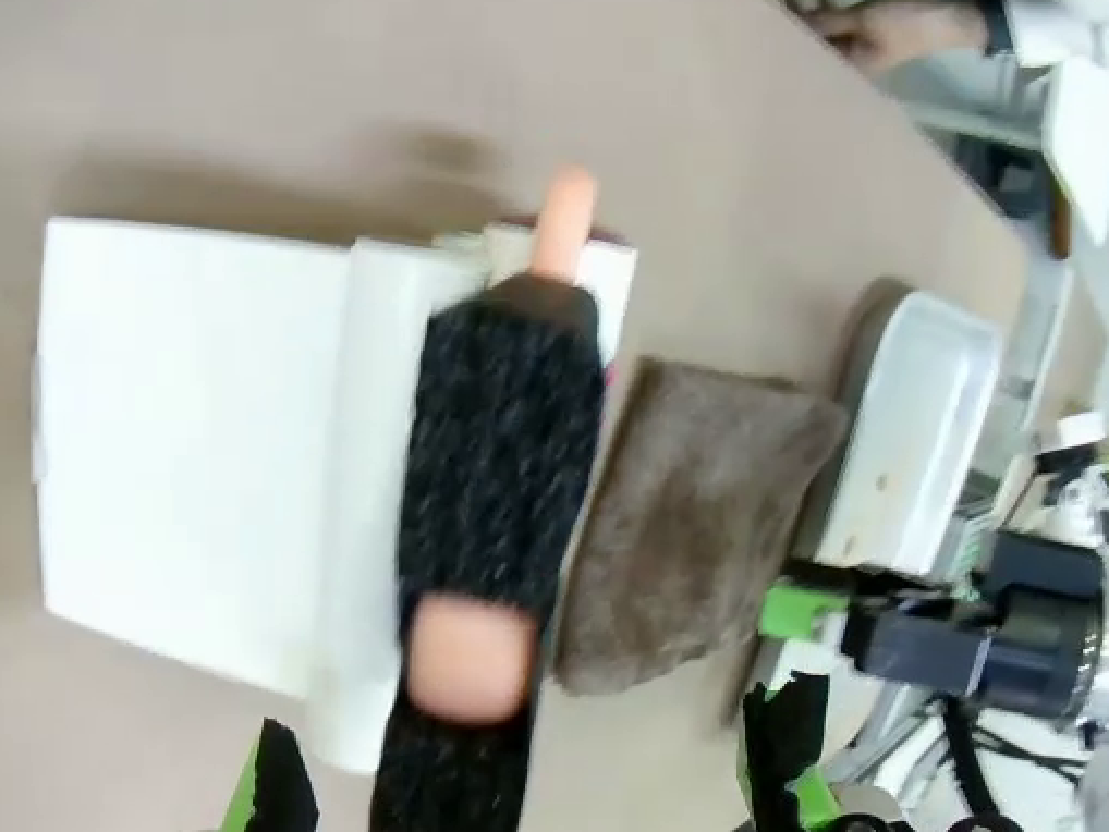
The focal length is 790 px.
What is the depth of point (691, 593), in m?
0.402
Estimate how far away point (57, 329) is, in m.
0.159
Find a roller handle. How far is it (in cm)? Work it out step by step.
Pixel: (563, 225)
Edges: (539, 217), (592, 230)
Apparent size = sqrt((592 - 539)**2 + (230 - 217)**2) = 55 px
True size ~ 1.3 cm
Depth = focal length * true size / apparent size = 790 * 1.3 / 55 = 18.7 cm
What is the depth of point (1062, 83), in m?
0.659
